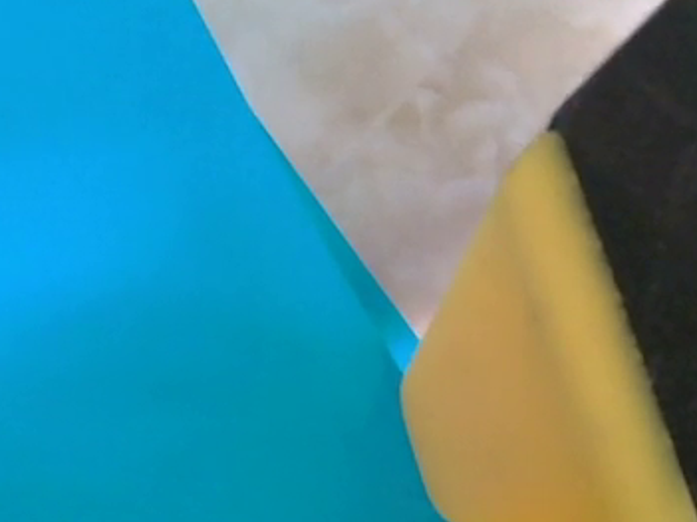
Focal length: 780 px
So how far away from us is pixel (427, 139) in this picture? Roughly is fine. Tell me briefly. Around 163 mm.
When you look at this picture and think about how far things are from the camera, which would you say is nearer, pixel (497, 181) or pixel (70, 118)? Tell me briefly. Pixel (70, 118) sits closer.
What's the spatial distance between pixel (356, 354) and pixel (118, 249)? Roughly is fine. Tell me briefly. It's about 44 mm.
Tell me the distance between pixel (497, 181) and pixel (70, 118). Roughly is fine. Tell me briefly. Roughly 82 mm in a straight line.
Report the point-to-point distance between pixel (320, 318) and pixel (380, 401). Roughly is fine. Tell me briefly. Best guess: 19 mm.
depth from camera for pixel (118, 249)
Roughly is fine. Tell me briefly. I'd say 137 mm.
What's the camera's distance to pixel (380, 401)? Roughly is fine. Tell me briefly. Estimated at 141 mm.
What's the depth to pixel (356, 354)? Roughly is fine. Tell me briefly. About 143 mm.
